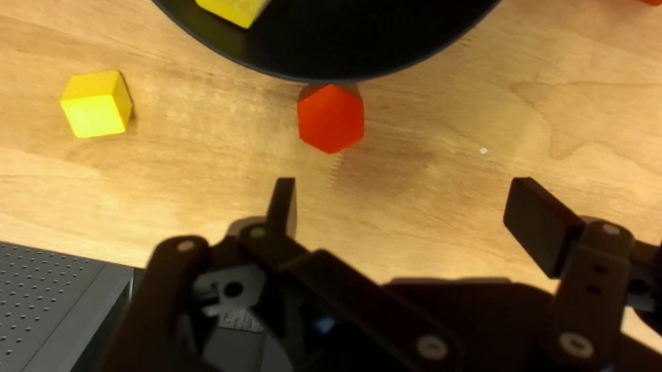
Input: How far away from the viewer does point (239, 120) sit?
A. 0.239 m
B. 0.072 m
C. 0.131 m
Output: A
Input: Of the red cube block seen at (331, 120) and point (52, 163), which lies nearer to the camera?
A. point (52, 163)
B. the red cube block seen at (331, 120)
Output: B
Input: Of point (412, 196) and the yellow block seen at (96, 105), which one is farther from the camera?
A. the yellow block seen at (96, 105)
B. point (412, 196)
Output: B
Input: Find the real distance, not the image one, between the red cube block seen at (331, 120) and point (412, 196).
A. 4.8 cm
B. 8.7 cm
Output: B
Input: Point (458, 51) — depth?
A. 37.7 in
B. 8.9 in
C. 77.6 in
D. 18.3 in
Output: B
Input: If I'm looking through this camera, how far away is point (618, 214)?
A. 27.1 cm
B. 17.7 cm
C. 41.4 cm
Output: A
